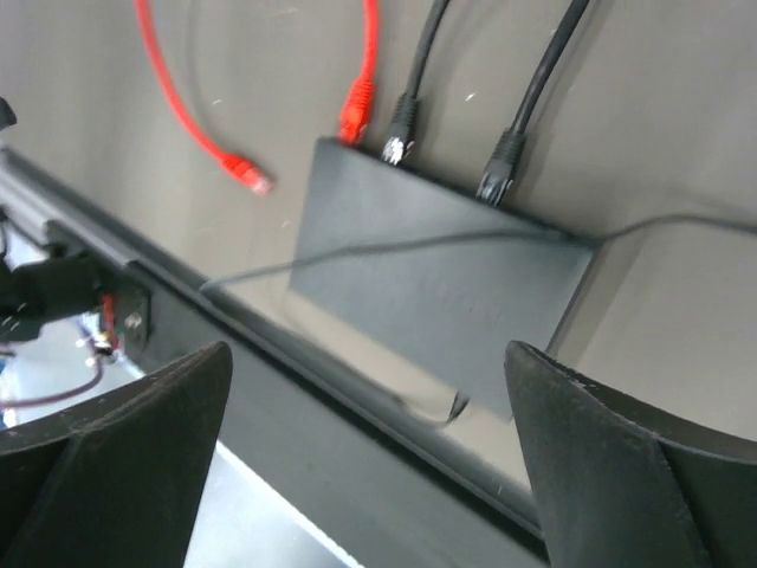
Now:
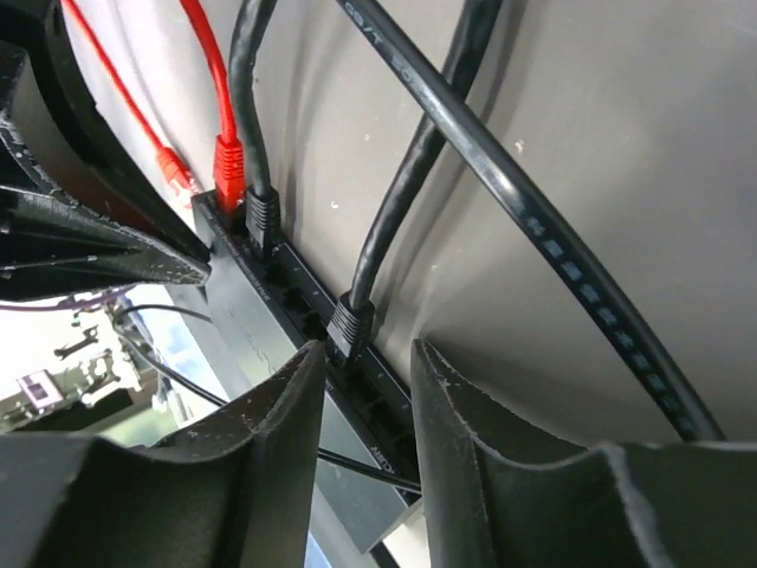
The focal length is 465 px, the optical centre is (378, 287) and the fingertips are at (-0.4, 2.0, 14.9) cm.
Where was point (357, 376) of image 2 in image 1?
[510, 210]
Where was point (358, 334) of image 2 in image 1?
[517, 157]
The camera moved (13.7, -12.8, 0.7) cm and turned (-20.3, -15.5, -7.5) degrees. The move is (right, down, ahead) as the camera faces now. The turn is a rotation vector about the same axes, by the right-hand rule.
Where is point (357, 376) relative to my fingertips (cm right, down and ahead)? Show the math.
Match in image 1: (510, 210)
Lens distortion: small
Corrected for the turn = (510, 210) rotated by (20.3, 15.5, 7.5) degrees = (719, 30)
Disparity in x = 719 - 357 = 362 px
Pixels from centre = 719 - 378 = 341 px
Depth = (focal length · move right - pixels from centre · move ahead) / disparity = (465 · 13.7 - 341 · 0.7) / 362 = (6370.5 - 238.7) / 362 = 6131.8 / 362 = 16.9 cm
Right of the camera = (x - centre x) · depth / focal length = (357 - 378) · 16.9 / 465 = -0.8 cm
Down from the camera = (y - centre y) · depth / focal length = (376 - 287) · 16.9 / 465 = 3.2 cm
Offset = (right, down, depth) - fingertips = (-0.8, 3.2, 16.9) - (-0.4, 2.0, 14.9) = (-0.4, 1.2, 2.0) cm
Between the fingers? no
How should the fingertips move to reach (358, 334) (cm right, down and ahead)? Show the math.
Match in image 1: (517, 157)
Lens distortion: small
Corrected for the turn = (517, 157) rotated by (20.3, 15.5, 7.5) degrees = (754, -52)
Disparity in x = 754 - 358 = 396 px
Pixels from centre = 754 - 378 = 376 px
Depth = (focal length · move right - pixels from centre · move ahead) / disparity = (465 · 13.7 - 376 · 0.7) / 396 = (6370.5 - 263.2) / 396 = 6107.3 / 396 = 15.4 cm
Right of the camera = (x - centre x) · depth / focal length = (358 - 378) · 15.4 / 465 = -0.7 cm
Down from the camera = (y - centre y) · depth / focal length = (334 - 287) · 15.4 / 465 = 1.6 cm
Offset = (right, down, depth) - fingertips = (-0.7, 1.6, 15.4) - (-0.4, 2.0, 14.9) = (-0.3, -0.4, 0.5) cm
Between the fingers? maybe
